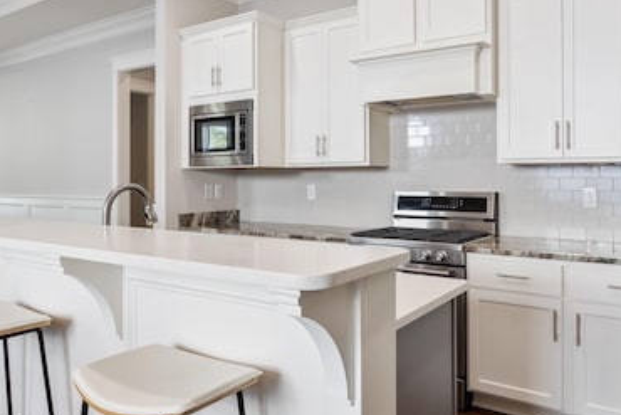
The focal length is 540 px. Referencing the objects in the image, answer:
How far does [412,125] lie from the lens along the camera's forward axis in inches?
139

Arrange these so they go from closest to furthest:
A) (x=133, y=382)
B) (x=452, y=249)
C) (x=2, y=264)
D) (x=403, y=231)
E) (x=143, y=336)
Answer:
1. (x=133, y=382)
2. (x=143, y=336)
3. (x=2, y=264)
4. (x=452, y=249)
5. (x=403, y=231)

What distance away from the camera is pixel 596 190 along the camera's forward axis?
276 cm

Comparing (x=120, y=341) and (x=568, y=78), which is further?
(x=568, y=78)

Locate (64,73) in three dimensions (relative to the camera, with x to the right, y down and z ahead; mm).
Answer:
(-2519, -1390, 5948)

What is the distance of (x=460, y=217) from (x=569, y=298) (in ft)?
3.19

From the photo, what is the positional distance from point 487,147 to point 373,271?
7.69 feet

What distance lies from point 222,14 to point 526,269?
309cm

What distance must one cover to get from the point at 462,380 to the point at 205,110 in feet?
8.24

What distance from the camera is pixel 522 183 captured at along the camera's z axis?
3.03 metres

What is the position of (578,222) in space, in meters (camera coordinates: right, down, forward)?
(1.49, 0.08, 2.83)

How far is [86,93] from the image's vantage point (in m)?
5.67

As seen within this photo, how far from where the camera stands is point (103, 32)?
5.48 m

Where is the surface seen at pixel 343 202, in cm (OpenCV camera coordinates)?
(25, -3, 388)

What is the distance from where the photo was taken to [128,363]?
1395mm

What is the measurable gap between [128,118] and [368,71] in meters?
2.95

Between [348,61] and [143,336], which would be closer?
[143,336]

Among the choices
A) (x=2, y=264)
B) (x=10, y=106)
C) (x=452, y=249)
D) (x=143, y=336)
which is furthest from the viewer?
(x=10, y=106)

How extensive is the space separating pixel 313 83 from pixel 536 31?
152 cm

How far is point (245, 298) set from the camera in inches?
54.5

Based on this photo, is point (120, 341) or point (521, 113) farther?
point (521, 113)

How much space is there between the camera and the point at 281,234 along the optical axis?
3.60 m

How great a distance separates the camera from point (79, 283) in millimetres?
1734
